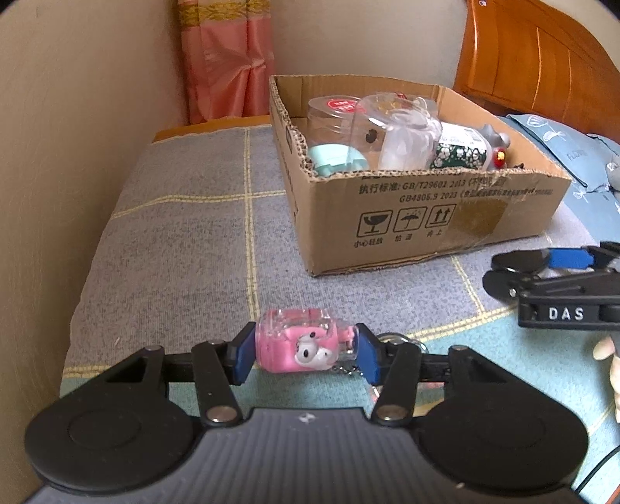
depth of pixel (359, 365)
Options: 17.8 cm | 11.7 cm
11.7 cm

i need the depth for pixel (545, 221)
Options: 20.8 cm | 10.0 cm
20.8 cm

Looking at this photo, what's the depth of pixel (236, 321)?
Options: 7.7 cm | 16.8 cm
16.8 cm

